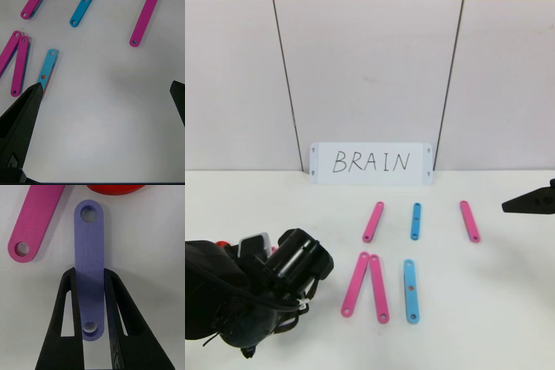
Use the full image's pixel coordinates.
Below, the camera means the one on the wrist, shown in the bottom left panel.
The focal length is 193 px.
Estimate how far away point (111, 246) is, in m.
0.13
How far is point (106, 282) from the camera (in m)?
0.11
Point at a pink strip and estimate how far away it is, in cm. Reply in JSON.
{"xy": [36, 221], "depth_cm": 11.6}
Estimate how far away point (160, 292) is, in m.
0.13
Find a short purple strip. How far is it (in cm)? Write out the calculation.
Location: (89, 266)
Opposite edges: (88, 199), (89, 341)
Apparent size = sqrt((89 - 88)**2 + (341 - 199)**2) = 142 px
Physical size ~ 8.6 cm
Distance = focal length * physical size / apparent size = 193 * 8.6 / 142 = 11.7 cm
